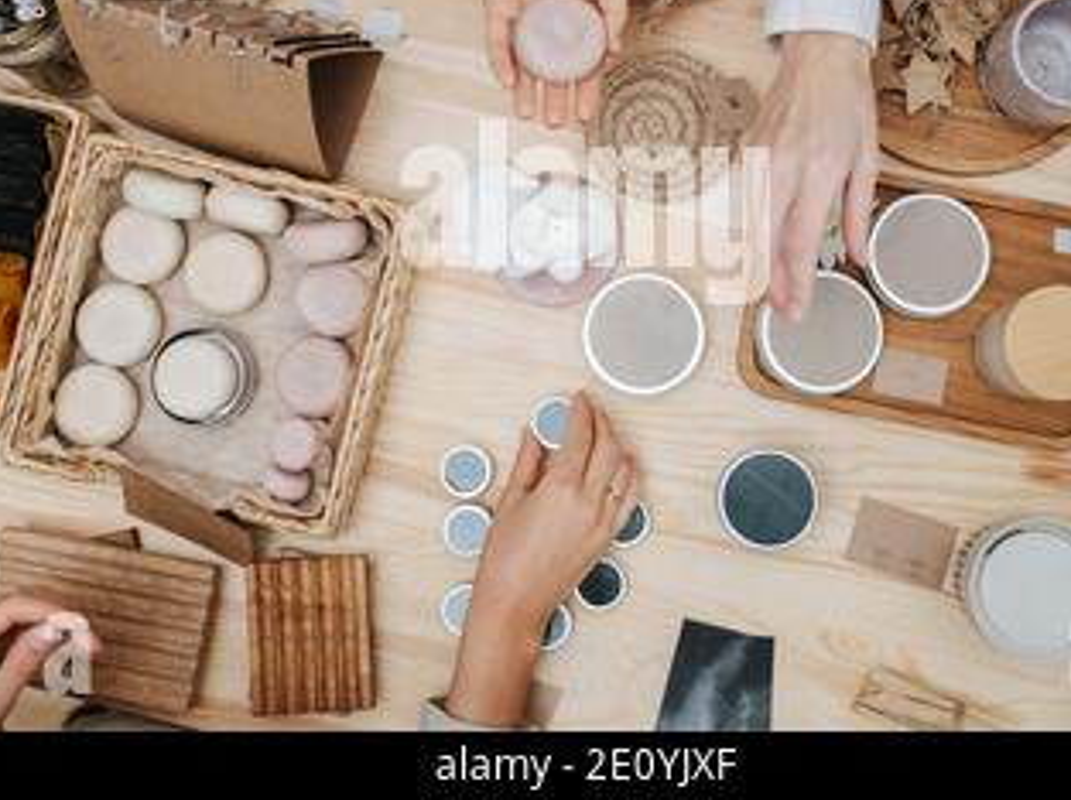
[request] i wonder if the wicker basket near (x=83, y=264) is wider than 0.41 feet
[reply] Yep
[request] So how far away from us is the ceramic mug in this picture? Answer in a sentence.
[reply] From the viewpoint of this photo, the ceramic mug is 4.0 feet away.
[request] distance from camera to the wicker basket near (x=83, y=264)? Answer in a sentence.
[reply] From the viewpoint of this photo, the wicker basket near (x=83, y=264) is 4.0 feet away.
